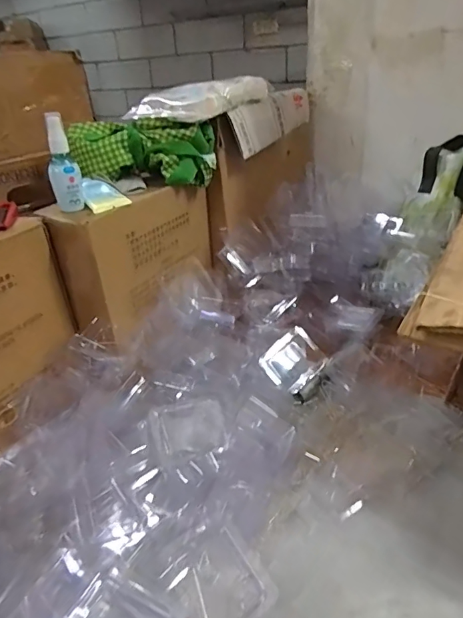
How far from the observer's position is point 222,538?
0.460 metres

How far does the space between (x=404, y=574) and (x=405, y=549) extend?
0.027 m

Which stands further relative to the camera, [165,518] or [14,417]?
[14,417]

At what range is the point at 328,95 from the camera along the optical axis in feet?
3.181

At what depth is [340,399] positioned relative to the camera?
2.100 feet

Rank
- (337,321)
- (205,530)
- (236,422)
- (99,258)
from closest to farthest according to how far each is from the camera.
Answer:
(205,530), (236,422), (99,258), (337,321)

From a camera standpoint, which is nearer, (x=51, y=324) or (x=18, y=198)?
(x=51, y=324)

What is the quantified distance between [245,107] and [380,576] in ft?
2.274

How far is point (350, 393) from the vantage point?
0.646m

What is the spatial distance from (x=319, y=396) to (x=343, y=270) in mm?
296

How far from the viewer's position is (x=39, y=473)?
20.51 inches

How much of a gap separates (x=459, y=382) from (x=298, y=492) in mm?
308

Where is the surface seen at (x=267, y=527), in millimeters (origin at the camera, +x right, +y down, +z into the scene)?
(39, 232, 474)

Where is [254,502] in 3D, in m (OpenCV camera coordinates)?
(0.026, 0.215, 0.495)

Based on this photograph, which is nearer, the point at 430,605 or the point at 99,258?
the point at 430,605

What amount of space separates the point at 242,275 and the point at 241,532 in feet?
1.484

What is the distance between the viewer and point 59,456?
0.534 metres

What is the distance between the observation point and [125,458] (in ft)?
1.743

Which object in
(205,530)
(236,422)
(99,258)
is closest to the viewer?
(205,530)

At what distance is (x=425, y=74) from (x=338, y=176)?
250 millimetres

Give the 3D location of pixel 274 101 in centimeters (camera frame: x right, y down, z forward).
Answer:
(8.0, -38.3, 83.5)

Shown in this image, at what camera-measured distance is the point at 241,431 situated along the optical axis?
1.820 ft

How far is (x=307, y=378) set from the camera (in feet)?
2.162
